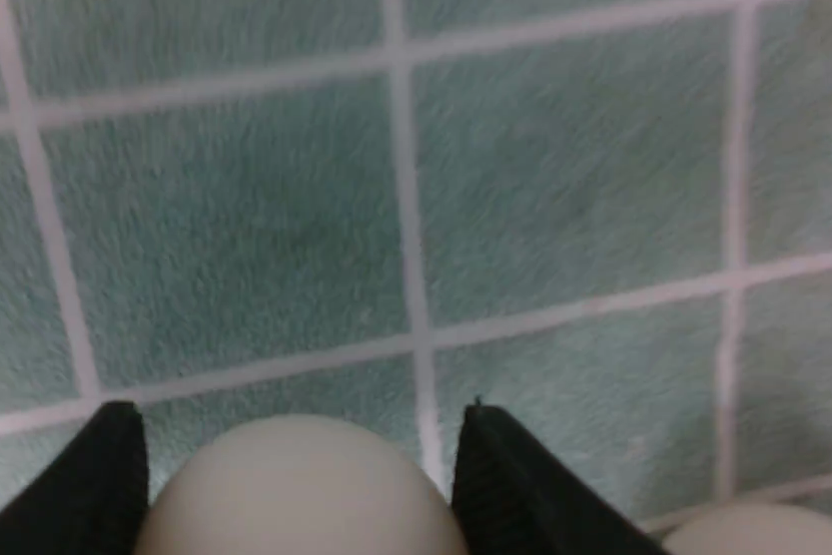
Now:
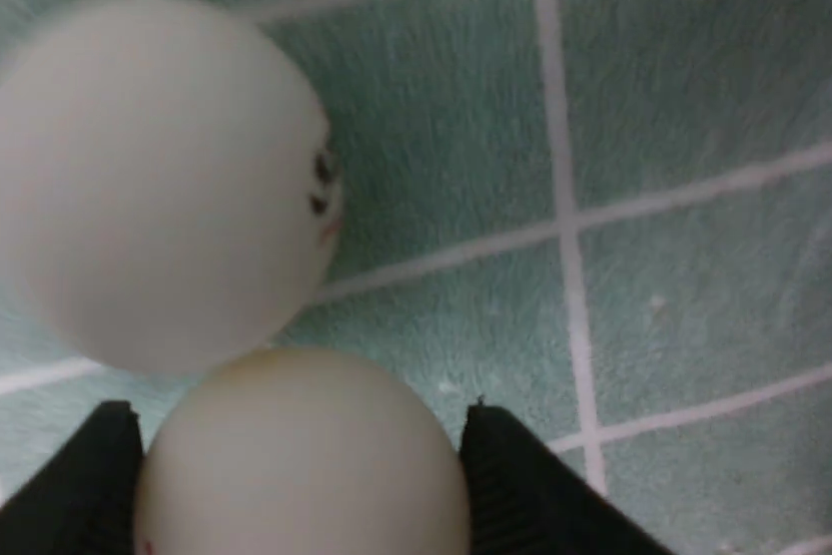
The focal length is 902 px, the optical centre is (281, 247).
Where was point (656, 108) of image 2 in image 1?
out of view
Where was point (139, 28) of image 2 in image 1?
out of view
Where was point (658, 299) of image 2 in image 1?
out of view
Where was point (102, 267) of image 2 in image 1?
out of view
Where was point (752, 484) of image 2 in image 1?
out of view
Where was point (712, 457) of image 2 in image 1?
out of view
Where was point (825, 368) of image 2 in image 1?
out of view
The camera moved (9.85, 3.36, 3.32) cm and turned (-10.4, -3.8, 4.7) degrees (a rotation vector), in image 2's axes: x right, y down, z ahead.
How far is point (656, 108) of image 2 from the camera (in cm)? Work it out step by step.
Same point in image 1: out of view, so can't triangulate
Depth ≈ 12.4 cm
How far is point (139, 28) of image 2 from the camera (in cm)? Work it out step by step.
Same point in image 1: out of view, so can't triangulate
Depth ≈ 8.7 cm
